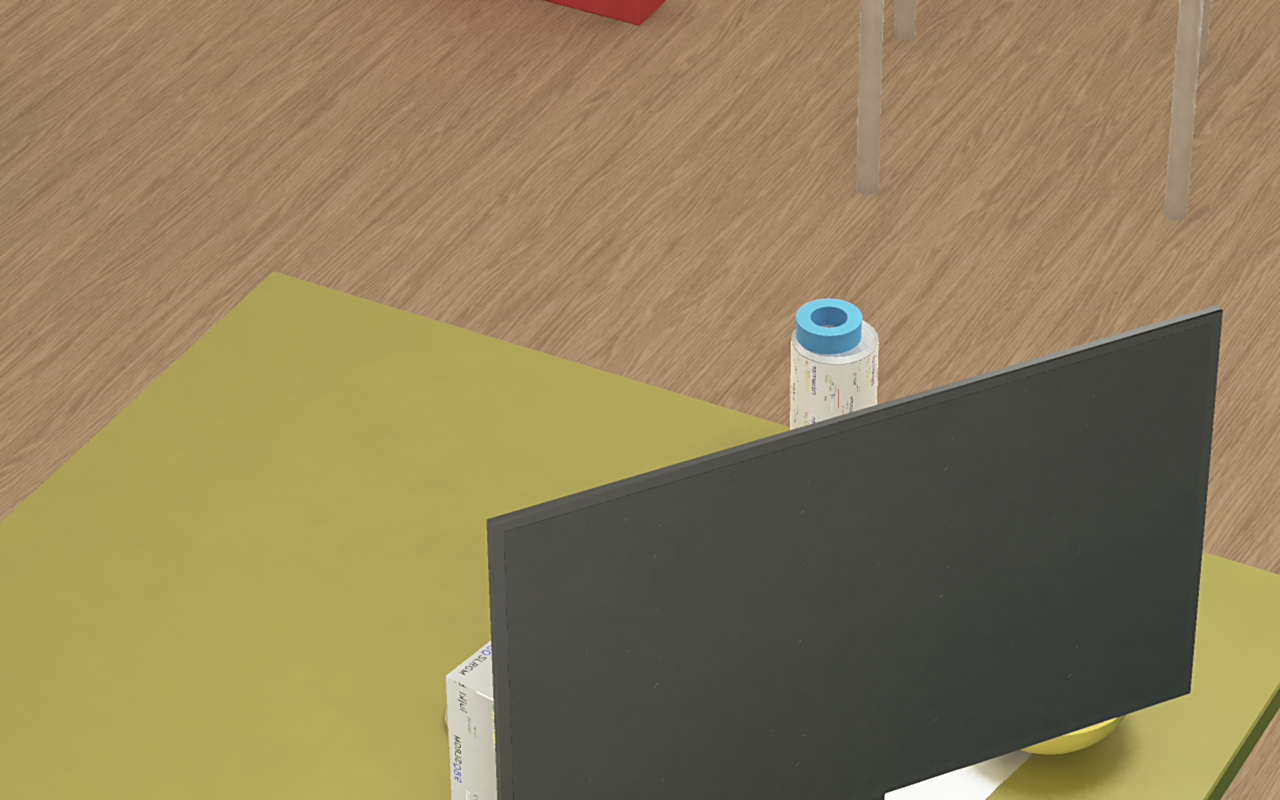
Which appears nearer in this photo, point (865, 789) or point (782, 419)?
point (865, 789)

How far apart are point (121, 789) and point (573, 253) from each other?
73.98 inches

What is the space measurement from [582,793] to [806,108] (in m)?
2.483

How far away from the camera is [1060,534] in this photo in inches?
121.71

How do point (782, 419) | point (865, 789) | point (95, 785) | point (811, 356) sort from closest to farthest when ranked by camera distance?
point (865, 789) → point (95, 785) → point (811, 356) → point (782, 419)

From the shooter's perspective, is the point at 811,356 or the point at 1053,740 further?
the point at 811,356

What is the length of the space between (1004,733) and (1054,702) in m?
0.045

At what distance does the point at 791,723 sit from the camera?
10.077 ft

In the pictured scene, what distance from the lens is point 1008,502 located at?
3050mm

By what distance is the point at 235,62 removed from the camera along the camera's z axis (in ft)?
18.056

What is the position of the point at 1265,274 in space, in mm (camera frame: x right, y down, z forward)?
(750, -151, 5077)

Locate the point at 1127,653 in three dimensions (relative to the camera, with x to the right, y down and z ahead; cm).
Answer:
(36.8, 19.1, 319.3)

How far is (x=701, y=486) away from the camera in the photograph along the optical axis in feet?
9.542

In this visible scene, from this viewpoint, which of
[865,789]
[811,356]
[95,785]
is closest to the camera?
[865,789]

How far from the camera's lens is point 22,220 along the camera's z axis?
17.062ft

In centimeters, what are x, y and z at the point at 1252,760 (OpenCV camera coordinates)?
(62.9, 37.0, 434.6)

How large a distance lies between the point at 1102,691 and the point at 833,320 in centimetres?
52.6

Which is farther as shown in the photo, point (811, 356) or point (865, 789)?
point (811, 356)

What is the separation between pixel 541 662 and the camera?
2.929m

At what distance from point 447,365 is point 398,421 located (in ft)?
0.311

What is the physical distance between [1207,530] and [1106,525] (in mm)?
1583

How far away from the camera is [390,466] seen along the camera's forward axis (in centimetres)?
369.1

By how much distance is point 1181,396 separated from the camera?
3.071 metres
